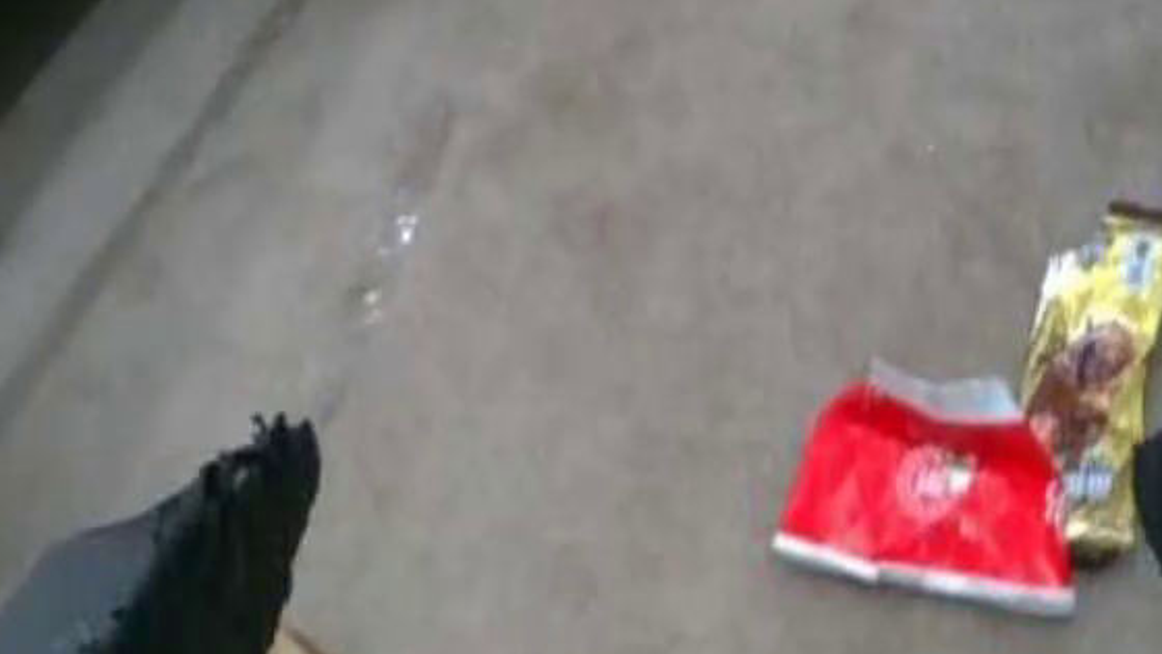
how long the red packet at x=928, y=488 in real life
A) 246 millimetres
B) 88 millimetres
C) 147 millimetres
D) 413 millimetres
C
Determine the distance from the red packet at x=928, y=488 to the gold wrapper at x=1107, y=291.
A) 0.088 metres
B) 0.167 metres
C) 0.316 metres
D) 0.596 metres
B
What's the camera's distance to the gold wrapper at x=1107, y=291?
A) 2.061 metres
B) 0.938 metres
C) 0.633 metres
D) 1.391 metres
C
